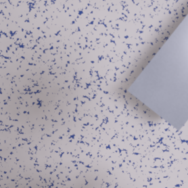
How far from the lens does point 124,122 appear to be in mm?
165

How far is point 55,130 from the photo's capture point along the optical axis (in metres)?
0.17

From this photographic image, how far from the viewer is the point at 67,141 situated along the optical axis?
174mm

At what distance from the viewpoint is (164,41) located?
155 mm

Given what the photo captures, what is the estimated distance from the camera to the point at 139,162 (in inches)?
6.53

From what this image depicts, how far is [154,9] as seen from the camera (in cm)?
15.4
